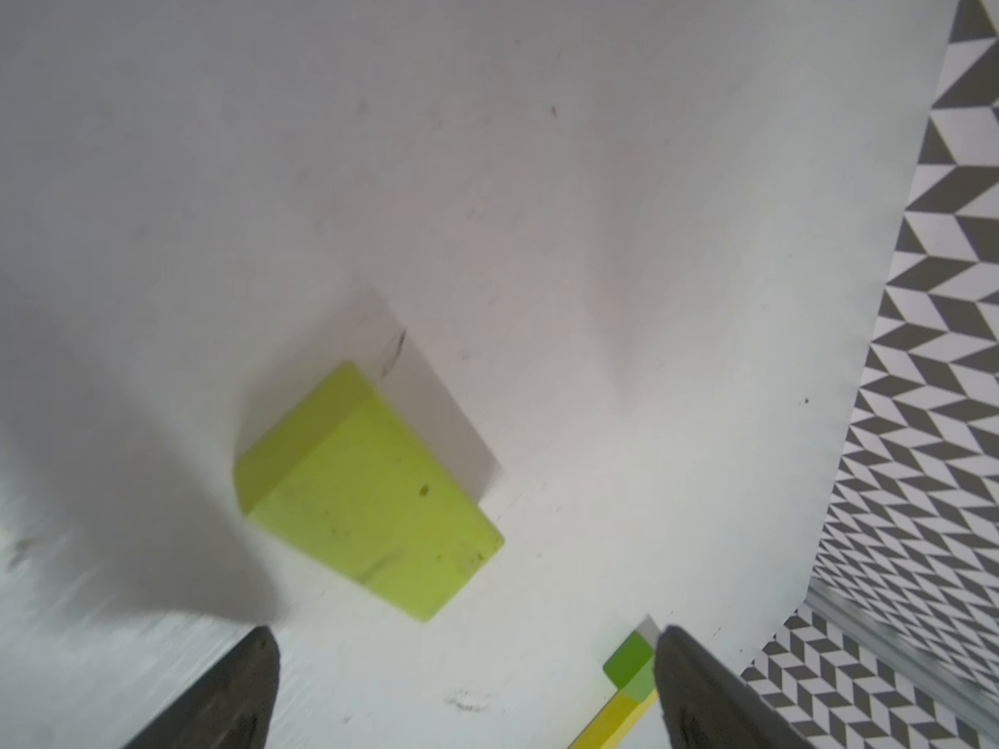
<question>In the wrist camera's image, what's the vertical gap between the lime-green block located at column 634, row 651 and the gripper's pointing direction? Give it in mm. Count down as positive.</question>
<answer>162</answer>
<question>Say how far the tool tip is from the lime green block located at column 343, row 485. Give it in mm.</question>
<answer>42</answer>
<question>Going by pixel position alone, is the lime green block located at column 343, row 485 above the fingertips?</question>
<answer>yes</answer>
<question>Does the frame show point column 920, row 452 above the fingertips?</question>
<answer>yes</answer>
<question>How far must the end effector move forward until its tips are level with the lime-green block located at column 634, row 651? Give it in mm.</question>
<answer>105</answer>
